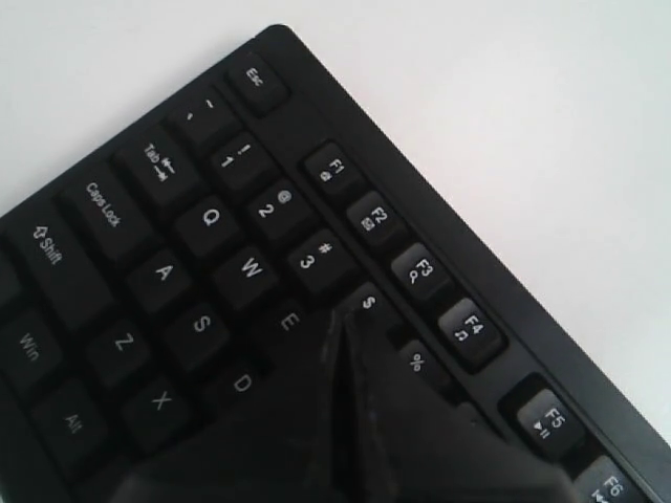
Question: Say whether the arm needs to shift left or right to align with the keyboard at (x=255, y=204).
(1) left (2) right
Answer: (1)

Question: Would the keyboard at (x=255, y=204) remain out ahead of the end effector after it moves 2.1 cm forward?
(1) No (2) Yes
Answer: (2)

